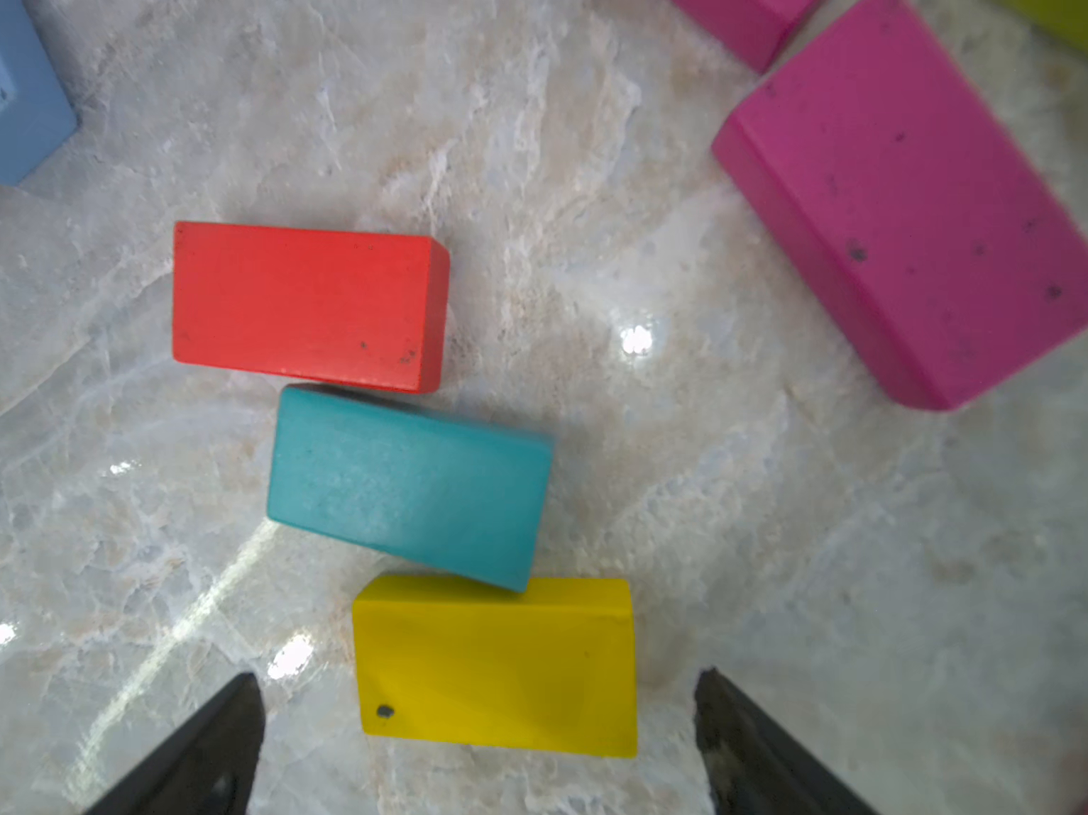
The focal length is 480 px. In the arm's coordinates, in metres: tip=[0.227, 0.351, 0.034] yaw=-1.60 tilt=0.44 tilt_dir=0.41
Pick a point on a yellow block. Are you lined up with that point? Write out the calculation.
Yellow block: at (495, 667)
Spot straight below the gripper: (495, 679)
Offset right in the image ≈ 0.000 m
Offset up in the image ≈ 0.002 m
Image right, in the arm's axes = (cos(yaw), sin(yaw)) = (cos(-1.60), sin(-1.60)) = (-0.029, -1.000)
Image up, in the arm's axes = (-sin(yaw), cos(yaw)) = (1.000, -0.029)
Move = offset right × image right + offset up × image up = 0.000 × (-0.029, -1.000) + 0.002 × (1.000, -0.029) = (0.002, 0.000) m
Target = tip + move = (0.227, 0.351) + (0.002, 0.000) = (0.229, 0.351) m
Length of the move = √(0.002² + 0.000²) = 0.002 m
Lined up (within 0.02 m)? 0.002 < 0.02, so yes
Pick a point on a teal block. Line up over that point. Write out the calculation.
Teal block: at (410, 486)
Spot straight below the gripper: (495, 679)
Offset right in the image ≈ -0.019 m
Offset up in the image ≈ 0.037 m
Image right, in the arm's axes = (cos(yaw), sin(yaw)) = (cos(-1.60), sin(-1.60)) = (-0.029, -1.000)
Image up, in the arm's axes = (-sin(yaw), cos(yaw)) = (1.000, -0.029)
Move = offset right × image right + offset up × image up = -0.019 × (-0.029, -1.000) + 0.037 × (1.000, -0.029) = (0.038, 0.018) m
Target = tip + move = (0.227, 0.351) + (0.038, 0.018) = (0.265, 0.369) m
Length of the move = √(0.038² + 0.018²) = 0.042 m
Lined up before moving (within 0.02 m)? 0.042 ≥ 0.02, so no
